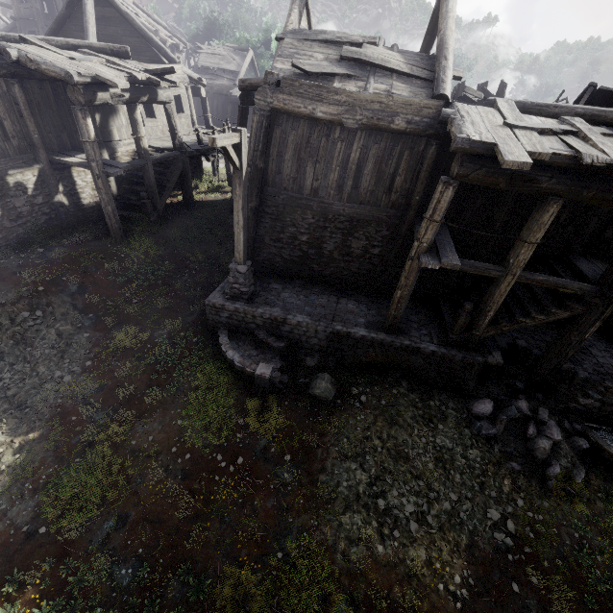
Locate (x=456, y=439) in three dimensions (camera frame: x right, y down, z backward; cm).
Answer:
(409, 362, -837)

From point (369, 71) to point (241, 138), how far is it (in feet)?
13.9

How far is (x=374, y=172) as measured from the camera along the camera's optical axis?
906 centimetres

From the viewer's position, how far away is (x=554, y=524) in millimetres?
7169

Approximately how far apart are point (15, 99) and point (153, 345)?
8690mm

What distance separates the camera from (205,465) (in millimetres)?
7355

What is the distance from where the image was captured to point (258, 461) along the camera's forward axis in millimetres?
7539

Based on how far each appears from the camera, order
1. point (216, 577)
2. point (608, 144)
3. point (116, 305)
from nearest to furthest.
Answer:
point (216, 577) < point (608, 144) < point (116, 305)

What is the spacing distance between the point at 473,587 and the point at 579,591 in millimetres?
2262

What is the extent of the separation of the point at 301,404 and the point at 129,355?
212 inches

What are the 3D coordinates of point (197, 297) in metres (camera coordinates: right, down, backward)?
(-3.98, -0.33, -11.23)

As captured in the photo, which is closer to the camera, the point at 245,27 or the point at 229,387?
the point at 229,387

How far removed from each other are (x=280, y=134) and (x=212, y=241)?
20.7ft

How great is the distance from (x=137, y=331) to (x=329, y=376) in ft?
20.7

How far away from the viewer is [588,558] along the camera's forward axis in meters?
6.70

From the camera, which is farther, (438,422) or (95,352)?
(95,352)

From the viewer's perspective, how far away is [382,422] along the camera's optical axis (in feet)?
28.0

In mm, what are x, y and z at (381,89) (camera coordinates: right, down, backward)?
(2016, -5797, -8227)

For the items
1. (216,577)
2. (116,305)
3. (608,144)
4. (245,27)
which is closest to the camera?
(216,577)

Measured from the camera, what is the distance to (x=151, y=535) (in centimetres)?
632

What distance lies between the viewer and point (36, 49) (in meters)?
9.40

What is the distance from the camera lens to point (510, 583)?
636 cm

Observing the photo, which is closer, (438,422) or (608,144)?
(608,144)
